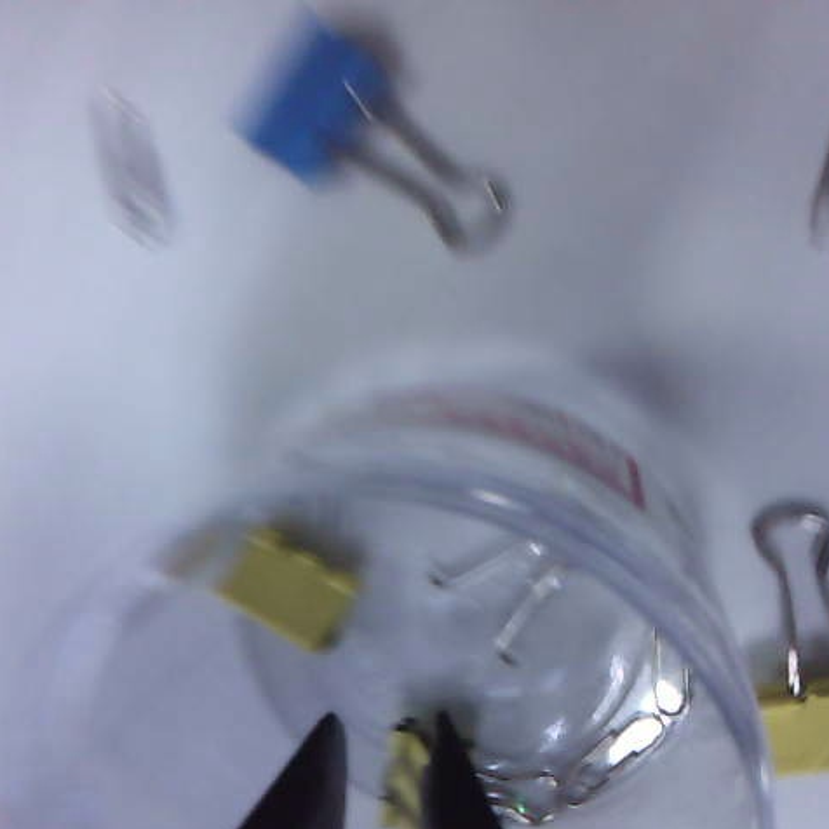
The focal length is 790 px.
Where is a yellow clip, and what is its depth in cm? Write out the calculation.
Position in the image: (279, 584)
Edge pixels: (238, 558), (342, 620)
Size in pixels = √((342 − 238)² + (620 − 558)²) = 121 px
Actual size ≈ 2.5 cm
Distance from the camera = focal length × actual size / size in pixels = 790 × 2.5 / 121 = 16.3 cm
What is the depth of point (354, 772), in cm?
17.7
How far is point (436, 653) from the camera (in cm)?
16.8
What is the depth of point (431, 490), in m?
0.16
